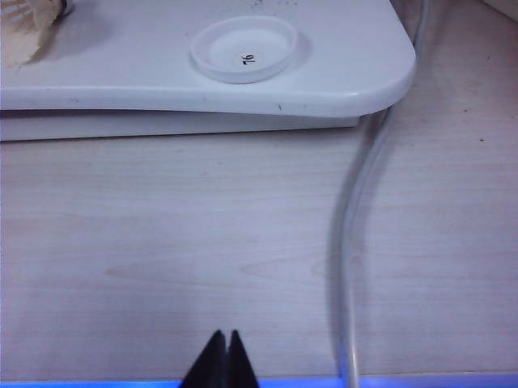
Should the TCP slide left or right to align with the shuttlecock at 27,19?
left
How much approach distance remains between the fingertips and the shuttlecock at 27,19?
222 millimetres
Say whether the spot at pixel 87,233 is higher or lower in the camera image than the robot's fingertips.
higher
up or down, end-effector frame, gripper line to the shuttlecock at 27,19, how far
50 millimetres up
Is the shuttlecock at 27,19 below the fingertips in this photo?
no
